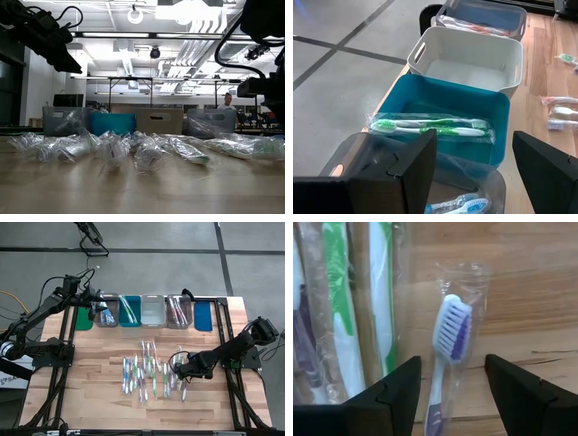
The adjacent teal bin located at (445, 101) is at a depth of 13.6 inches.
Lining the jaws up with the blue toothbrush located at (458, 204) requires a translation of 0.5 inches left and 5.5 inches down.
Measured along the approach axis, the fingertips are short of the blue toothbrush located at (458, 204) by 3.5 inches.
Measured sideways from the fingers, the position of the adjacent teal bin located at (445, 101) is 1.4 inches left.
